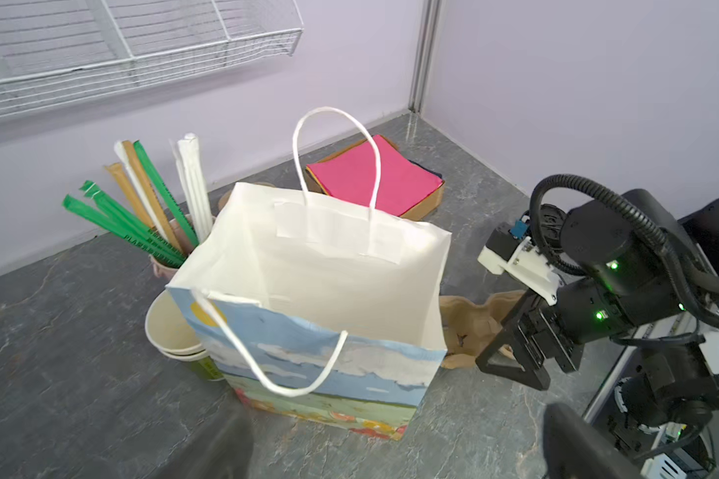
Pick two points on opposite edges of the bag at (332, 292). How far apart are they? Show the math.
Physical size ≈ 23.9 cm
Edges: (232, 193), (427, 386)
Size in the image = √((427 − 232)² + (386 − 193)²) = 274 px
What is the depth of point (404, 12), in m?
0.78
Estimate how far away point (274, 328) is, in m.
0.25
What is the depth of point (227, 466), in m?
0.08
